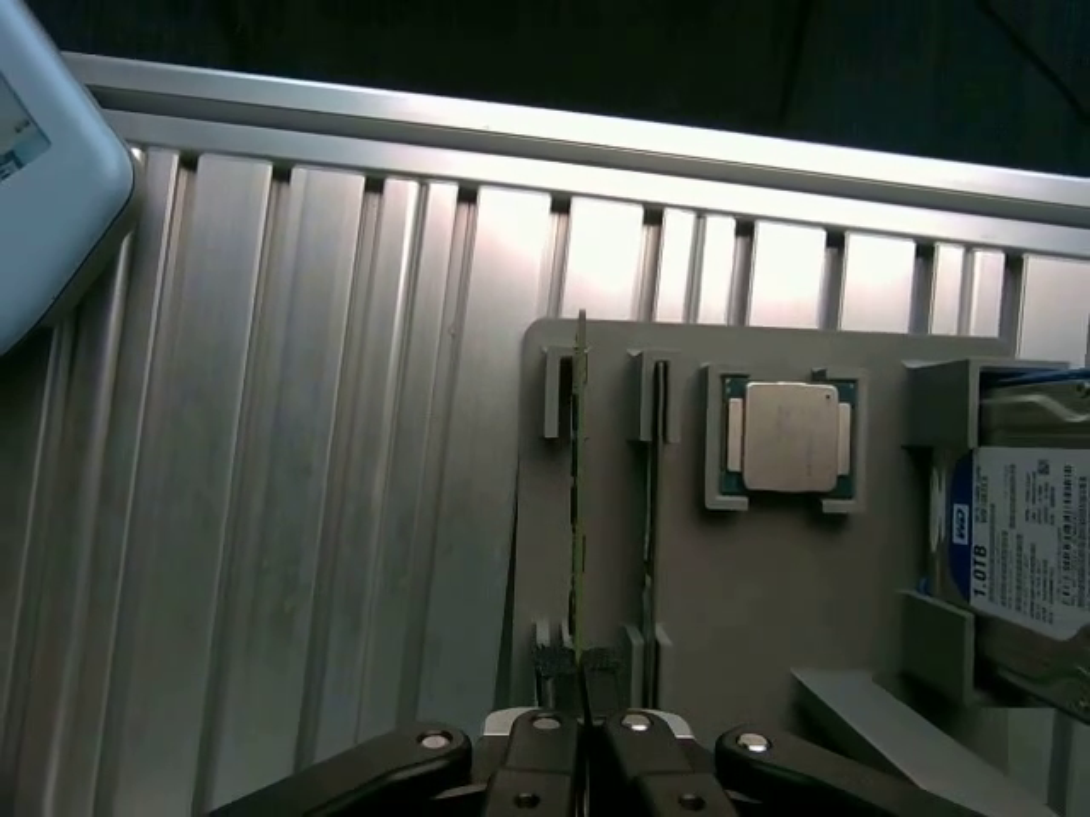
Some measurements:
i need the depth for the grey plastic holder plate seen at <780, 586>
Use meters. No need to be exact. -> 0.27 m
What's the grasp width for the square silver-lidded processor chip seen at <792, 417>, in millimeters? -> 37 mm
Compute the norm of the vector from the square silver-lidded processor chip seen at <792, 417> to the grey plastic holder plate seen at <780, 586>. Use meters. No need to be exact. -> 0.07 m
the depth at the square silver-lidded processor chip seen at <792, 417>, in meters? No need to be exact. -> 0.26 m
